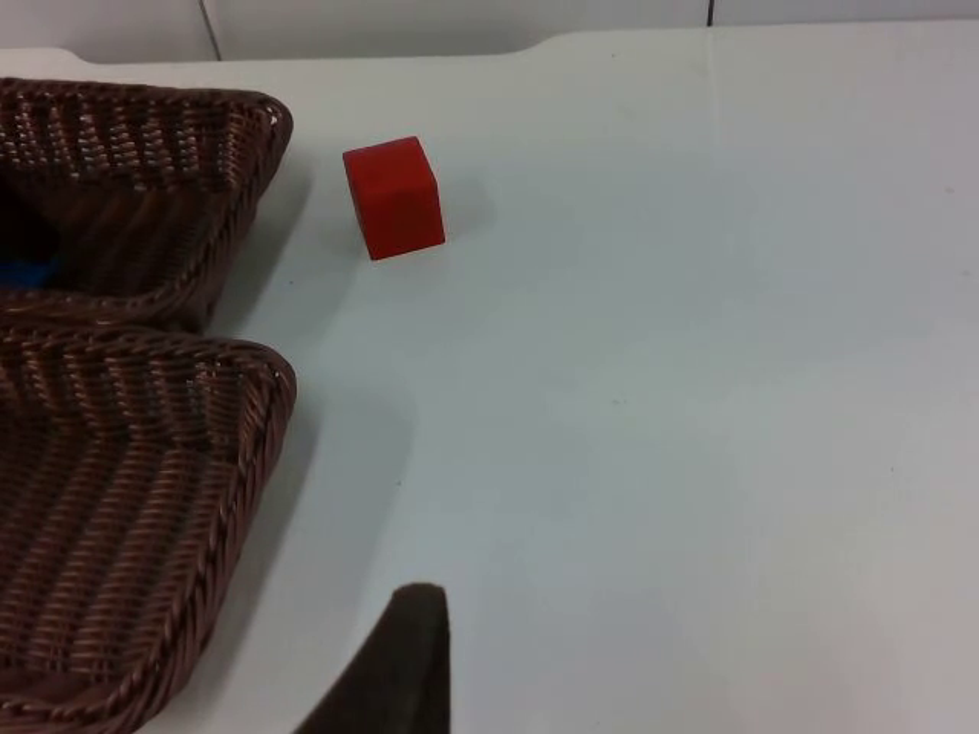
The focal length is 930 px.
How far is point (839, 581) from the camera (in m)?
0.417
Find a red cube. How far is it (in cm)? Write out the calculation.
Pixel: (393, 198)
Opposite edges: (382, 142), (410, 252)
Apparent span = √((410 - 382)² + (252 - 142)²) = 114 px
Real span ≈ 6.9 cm
Depth = focal length · real span / apparent span = 930 · 6.9 / 114 = 56.3 cm
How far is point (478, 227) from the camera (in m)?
0.596
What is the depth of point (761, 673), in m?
0.394
